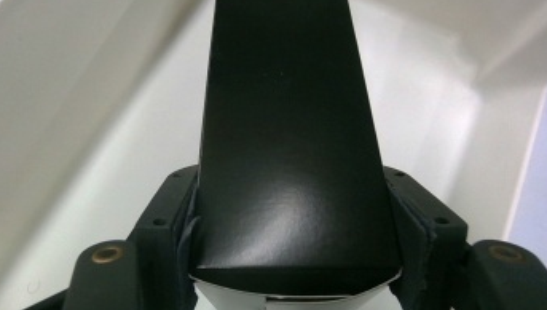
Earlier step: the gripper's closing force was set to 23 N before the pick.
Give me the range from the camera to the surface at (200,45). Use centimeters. 20.4 cm
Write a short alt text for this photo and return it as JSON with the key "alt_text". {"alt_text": "A black box held between two dark gripper fingers above a white surface"}
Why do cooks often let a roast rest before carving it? Resting helps the meat hold on to its juices when it is cut.
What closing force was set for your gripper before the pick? The closing force was set to 23 N.
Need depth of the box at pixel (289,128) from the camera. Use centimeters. 9.6 cm
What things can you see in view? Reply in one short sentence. I can see a black box, my two dark gripper fingers and a white surface with raised sides behind them.
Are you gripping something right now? Yes, I am.
